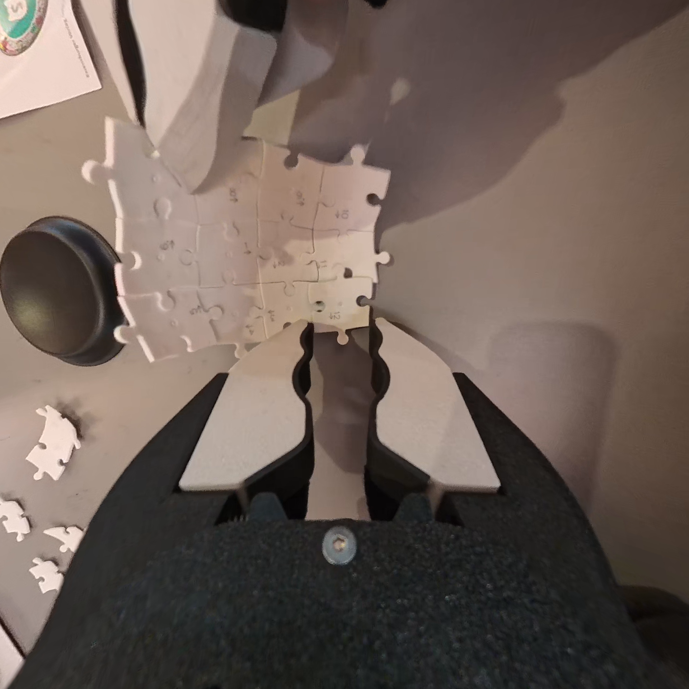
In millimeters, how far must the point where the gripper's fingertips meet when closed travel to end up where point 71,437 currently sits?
211

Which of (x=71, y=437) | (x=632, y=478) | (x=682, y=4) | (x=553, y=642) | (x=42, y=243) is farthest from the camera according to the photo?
(x=71, y=437)

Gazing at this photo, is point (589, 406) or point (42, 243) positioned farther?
point (42, 243)

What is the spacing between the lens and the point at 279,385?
0.088 m

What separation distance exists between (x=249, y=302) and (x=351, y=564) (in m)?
0.114

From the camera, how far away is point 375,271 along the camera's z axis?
5.43 inches

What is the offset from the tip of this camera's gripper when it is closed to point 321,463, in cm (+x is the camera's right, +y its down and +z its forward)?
(-1.2, 7.9, 2.6)

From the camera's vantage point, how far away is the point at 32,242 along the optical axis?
6.41 inches

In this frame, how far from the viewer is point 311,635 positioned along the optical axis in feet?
0.131

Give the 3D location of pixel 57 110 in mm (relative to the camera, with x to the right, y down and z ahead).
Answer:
(-156, -127, 157)

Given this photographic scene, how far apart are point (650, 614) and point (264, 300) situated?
0.249m

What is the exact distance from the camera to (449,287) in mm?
135

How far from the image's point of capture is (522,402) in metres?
0.139

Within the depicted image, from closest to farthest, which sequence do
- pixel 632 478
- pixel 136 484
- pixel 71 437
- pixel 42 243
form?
pixel 136 484 → pixel 632 478 → pixel 42 243 → pixel 71 437

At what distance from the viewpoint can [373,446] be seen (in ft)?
0.234

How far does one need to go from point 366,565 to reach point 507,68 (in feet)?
0.560

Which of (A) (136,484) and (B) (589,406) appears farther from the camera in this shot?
(B) (589,406)

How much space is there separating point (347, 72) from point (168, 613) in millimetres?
180

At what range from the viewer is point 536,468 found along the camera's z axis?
65 millimetres

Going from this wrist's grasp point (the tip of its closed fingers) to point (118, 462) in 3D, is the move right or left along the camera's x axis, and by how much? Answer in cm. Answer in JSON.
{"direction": "left", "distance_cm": 15.7}

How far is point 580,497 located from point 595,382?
59mm

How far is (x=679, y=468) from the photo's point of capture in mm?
130

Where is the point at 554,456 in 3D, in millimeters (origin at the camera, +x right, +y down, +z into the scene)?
(102, 54, 140)

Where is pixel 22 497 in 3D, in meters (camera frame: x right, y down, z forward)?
(-0.258, 0.123, 0.232)

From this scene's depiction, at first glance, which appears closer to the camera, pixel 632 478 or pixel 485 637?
pixel 485 637

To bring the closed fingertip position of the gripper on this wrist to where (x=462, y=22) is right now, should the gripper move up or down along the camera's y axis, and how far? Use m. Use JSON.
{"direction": "up", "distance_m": 0.117}

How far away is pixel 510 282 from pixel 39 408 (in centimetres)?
30.0
